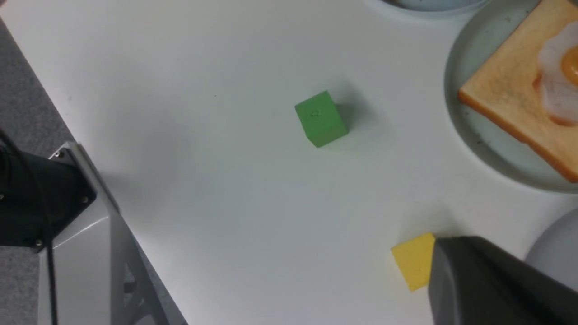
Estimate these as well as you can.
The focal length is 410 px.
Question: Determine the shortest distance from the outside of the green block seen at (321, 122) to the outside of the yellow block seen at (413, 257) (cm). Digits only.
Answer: 11.4

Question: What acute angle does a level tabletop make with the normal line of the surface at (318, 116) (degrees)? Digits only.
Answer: 88

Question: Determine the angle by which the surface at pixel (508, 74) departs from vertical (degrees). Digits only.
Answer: 89

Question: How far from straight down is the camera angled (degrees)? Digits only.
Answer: 23

